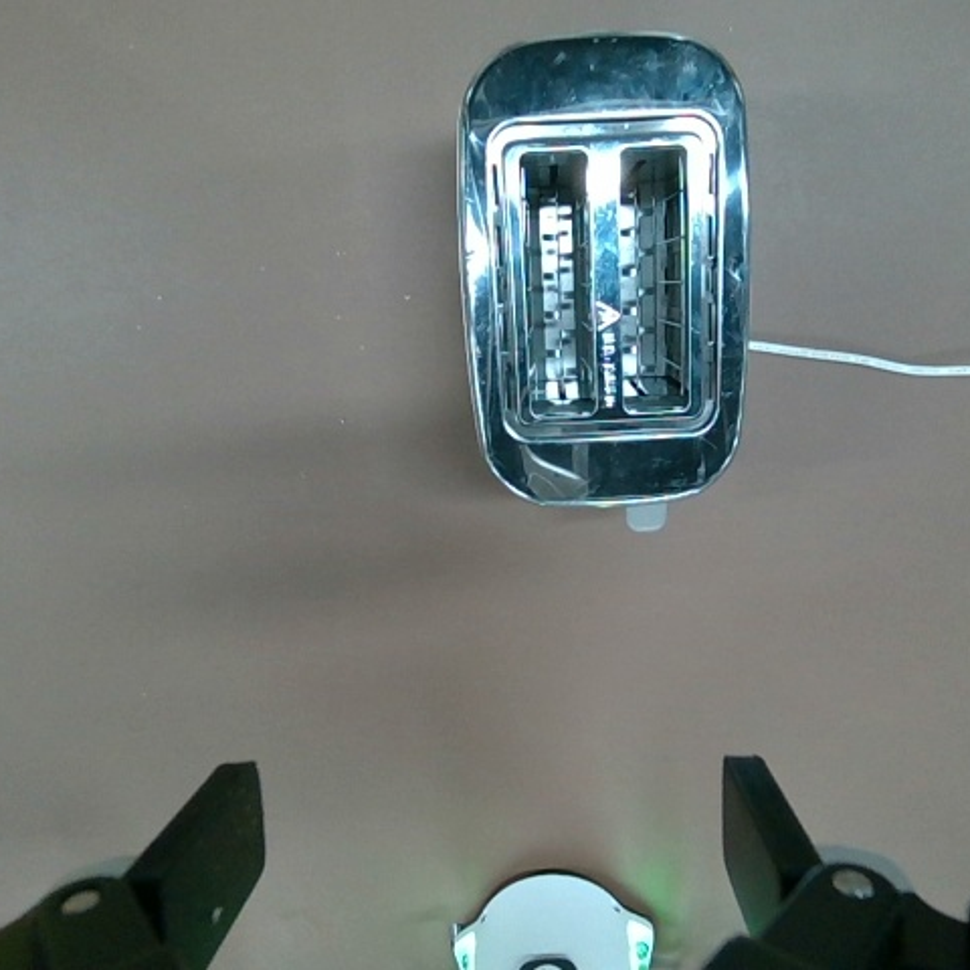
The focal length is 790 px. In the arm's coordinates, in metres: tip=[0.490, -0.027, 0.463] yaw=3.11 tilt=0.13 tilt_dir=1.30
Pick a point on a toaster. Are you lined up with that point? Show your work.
Toaster: at (605, 265)
Spot straight below the gripper: (535, 472)
Offset right in the image ≈ 0.038 m
Offset up in the image ≈ 0.112 m
Image right, in the arm's axes = (cos(yaw), sin(yaw)) = (cos(3.11), sin(3.11)) = (-1.000, 0.032)
Image up, in the arm's axes = (-sin(yaw), cos(yaw)) = (-0.032, -1.000)
Move = offset right × image right + offset up × image up = 0.038 × (-1.000, 0.032) + 0.112 × (-0.032, -1.000) = (-0.042, -0.111) m
Target = tip + move = (0.490, -0.027) + (-0.042, -0.111) = (0.448, -0.138) m
Length of the move = √((-0.042)² + (-0.111)²) = 0.119 m
Lined up (within 0.02 m)? 0.119 ≥ 0.02, so no
